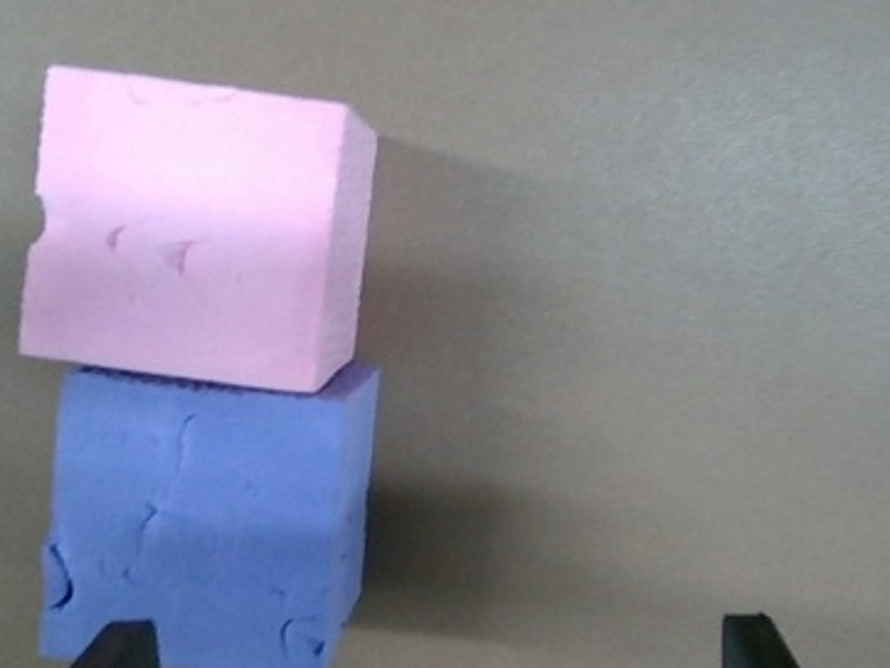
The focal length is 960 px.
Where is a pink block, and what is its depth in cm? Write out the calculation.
Pixel: (195, 255)
Endpoints: (180, 375), (216, 87)
Size in pixels = √((216 - 180)² + (375 - 87)²) = 290 px
Actual size ≈ 6.0 cm
Distance = focal length × actual size / size in pixels = 960 × 6.0 / 290 = 19.9 cm
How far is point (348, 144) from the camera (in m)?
0.20
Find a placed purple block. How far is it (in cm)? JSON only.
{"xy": [208, 501], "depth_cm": 19.8}
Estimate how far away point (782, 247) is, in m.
0.25
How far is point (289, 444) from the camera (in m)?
0.20
